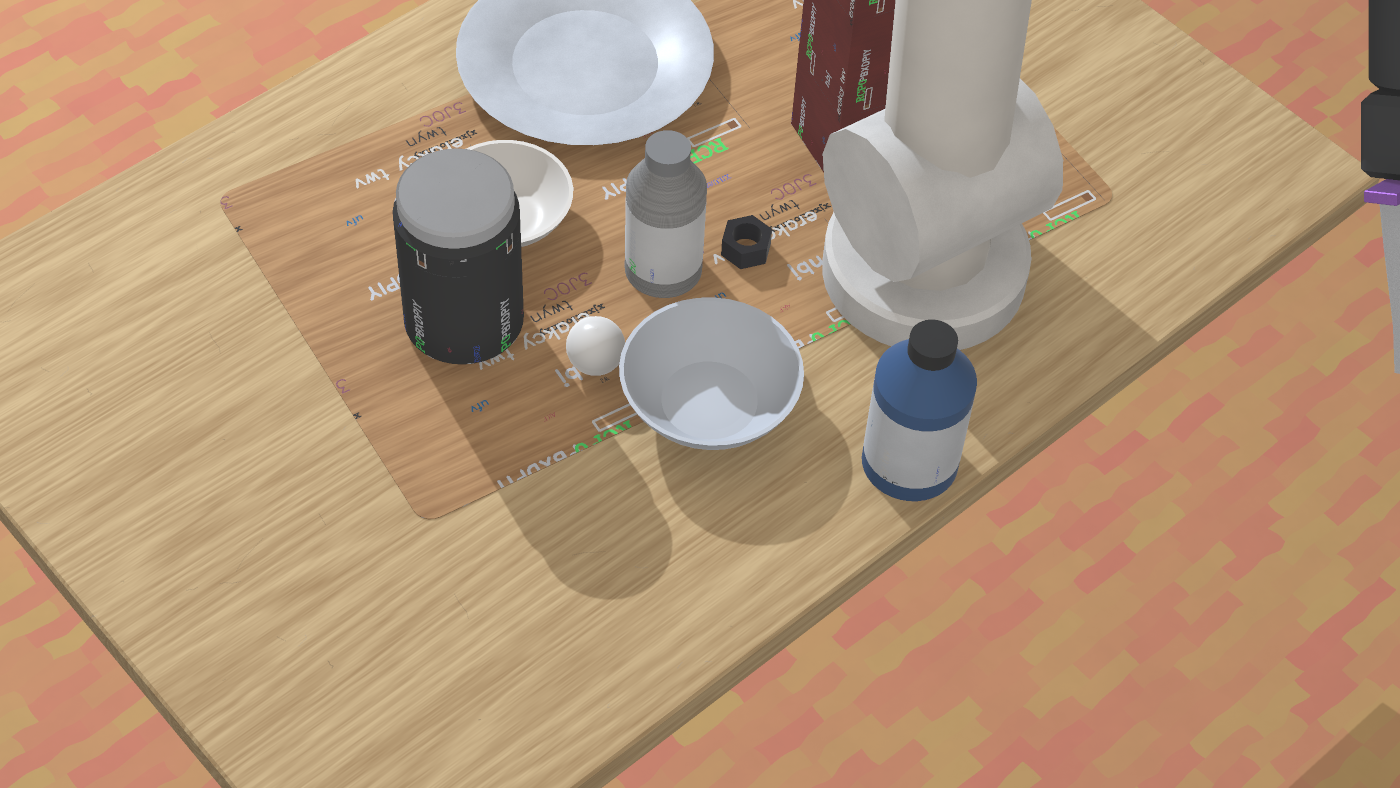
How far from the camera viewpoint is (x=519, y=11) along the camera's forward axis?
1744mm

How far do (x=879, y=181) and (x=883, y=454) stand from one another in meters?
0.176

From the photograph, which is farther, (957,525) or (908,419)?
(957,525)

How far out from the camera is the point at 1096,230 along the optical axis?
165.0 centimetres

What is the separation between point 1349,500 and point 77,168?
1415mm

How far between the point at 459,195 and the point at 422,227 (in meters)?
0.034

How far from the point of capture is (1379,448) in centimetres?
239.9

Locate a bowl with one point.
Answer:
[711, 372]

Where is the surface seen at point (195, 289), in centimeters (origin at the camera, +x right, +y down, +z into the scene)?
(-34.7, -7.2, 158.8)

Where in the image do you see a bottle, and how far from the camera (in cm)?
[665, 218], 153.0 cm

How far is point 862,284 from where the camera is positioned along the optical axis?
156.6cm

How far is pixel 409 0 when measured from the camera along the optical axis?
273.3 centimetres

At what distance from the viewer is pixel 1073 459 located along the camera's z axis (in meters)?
2.376

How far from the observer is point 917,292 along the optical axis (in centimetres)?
156.4

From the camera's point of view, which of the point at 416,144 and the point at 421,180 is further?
the point at 416,144

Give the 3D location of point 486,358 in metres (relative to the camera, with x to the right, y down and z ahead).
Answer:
(-0.144, -0.024, 1.551)

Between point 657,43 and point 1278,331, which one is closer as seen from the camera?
point 657,43

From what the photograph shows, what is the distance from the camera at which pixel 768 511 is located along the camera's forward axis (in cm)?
149.7

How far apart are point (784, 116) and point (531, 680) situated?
50.5cm
